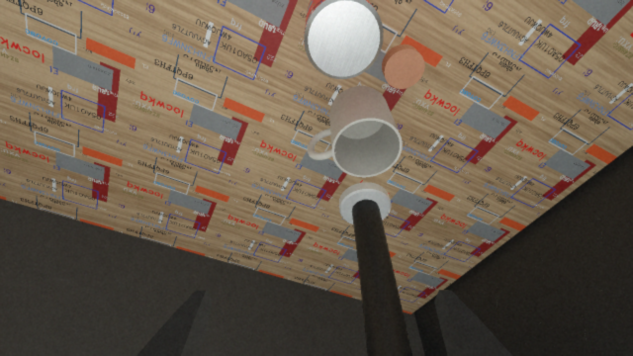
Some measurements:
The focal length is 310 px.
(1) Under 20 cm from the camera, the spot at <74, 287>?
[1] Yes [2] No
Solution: [2]
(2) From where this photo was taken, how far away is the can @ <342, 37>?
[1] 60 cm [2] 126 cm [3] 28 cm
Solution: [3]
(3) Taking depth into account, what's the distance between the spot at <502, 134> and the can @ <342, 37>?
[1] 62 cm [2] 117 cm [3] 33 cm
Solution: [3]
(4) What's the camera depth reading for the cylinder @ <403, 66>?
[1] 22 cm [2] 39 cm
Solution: [2]
